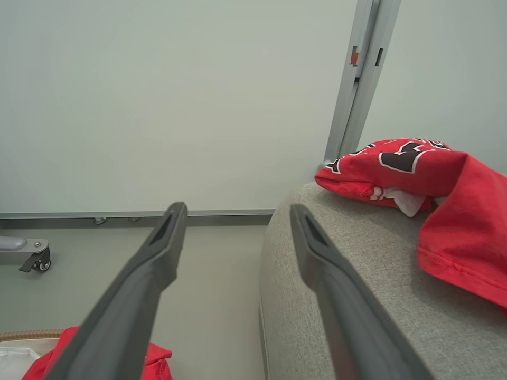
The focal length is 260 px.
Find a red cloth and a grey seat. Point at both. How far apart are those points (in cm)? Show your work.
Red cloth: at (479, 235), depth ≈ 18.4 cm
Grey seat: at (469, 342), depth ≈ 18.2 cm
Gap across the image ≈ 8.0 cm
Depth gap = 18.4 - 18.2 = 0.2 cm
Distance = √(gap across the image² + depth gap²) = √(8.0² + 0.2²) = 8.0 cm
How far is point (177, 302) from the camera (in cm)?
59.9
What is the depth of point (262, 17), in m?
0.499
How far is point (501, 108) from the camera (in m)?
0.597
